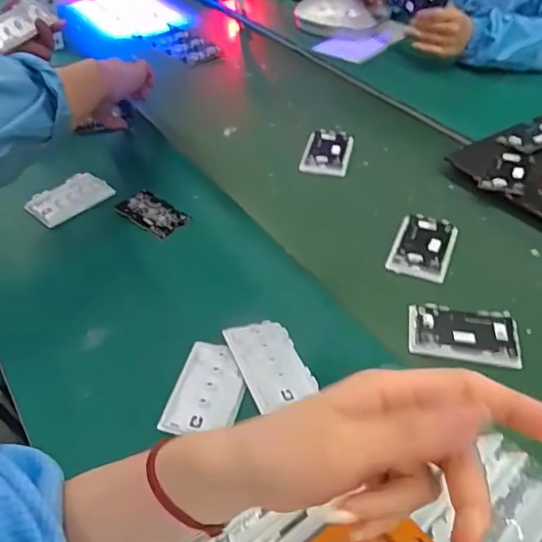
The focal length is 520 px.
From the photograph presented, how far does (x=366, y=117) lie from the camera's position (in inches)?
33.99

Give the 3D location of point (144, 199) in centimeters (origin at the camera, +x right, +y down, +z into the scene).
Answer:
(-16.7, -8.8, 67.8)

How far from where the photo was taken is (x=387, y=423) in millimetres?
199

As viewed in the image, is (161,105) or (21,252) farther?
(161,105)

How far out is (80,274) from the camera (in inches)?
23.90

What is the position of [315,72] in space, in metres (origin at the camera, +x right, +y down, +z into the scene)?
(0.069, -0.332, 0.962)

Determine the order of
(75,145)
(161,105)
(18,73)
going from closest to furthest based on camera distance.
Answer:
(18,73)
(75,145)
(161,105)

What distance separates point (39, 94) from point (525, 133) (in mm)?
628

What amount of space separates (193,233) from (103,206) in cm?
12.5

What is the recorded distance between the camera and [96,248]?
0.627m

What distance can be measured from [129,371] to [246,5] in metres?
0.917

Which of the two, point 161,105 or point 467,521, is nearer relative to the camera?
point 467,521

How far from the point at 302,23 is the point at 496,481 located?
93.7 centimetres

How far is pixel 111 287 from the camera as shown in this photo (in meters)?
0.603

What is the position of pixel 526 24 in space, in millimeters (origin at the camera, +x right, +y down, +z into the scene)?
(399, -382, 933)

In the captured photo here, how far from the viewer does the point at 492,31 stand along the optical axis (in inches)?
36.83

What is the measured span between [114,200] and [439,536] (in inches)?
21.17

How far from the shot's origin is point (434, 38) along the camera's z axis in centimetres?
94.1

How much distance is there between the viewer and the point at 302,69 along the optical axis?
98.1 cm

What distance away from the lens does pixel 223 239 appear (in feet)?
2.078

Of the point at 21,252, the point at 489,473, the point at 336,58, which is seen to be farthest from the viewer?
the point at 336,58

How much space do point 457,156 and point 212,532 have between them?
635 millimetres

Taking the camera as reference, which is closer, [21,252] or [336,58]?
[21,252]
